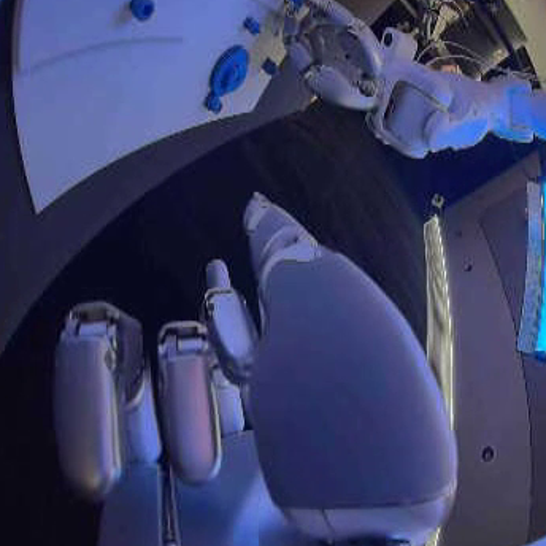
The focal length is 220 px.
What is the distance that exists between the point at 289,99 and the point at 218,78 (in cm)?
38.4

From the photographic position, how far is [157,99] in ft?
0.599

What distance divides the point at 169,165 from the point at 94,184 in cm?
13.9

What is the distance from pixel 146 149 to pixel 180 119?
0.054 metres

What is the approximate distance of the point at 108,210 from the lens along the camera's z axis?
24.3 cm

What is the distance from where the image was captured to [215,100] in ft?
0.837

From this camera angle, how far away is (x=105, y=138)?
0.510 ft

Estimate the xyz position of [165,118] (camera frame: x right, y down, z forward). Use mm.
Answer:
(-126, -150, 216)

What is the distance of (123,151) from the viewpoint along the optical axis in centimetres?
19.0

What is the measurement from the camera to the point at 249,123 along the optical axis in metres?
0.464

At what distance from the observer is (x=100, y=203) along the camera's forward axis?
22.1cm

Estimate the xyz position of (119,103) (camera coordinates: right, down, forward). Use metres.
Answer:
(-0.136, -0.125, 0.144)

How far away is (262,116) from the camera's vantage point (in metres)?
0.493

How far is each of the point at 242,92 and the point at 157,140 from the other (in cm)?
15.7

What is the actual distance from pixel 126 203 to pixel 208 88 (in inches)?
6.90

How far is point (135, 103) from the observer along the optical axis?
161 millimetres

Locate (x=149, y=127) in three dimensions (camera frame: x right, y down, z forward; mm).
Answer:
(-138, -135, 204)
